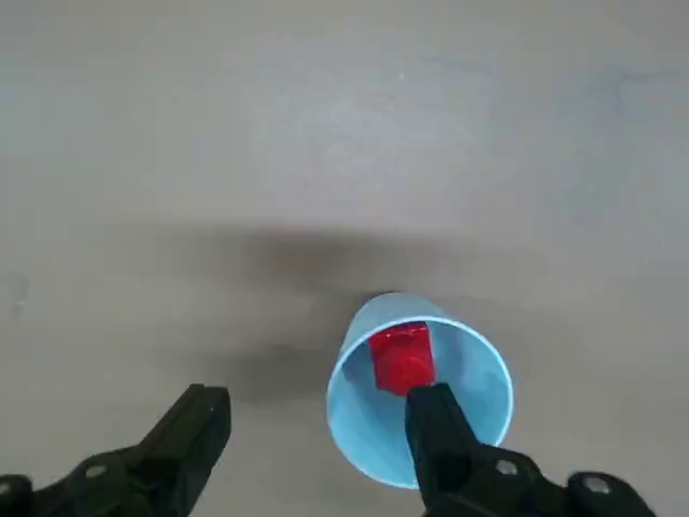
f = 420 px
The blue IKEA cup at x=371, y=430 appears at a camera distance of 20.0 centimeters.
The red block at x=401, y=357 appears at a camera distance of 20.0 centimeters.
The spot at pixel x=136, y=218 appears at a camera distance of 23.4 centimeters.
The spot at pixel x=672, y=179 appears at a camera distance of 23.7 centimeters.
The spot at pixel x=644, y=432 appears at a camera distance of 26.4 centimeters.
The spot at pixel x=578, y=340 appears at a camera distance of 25.3 centimeters.
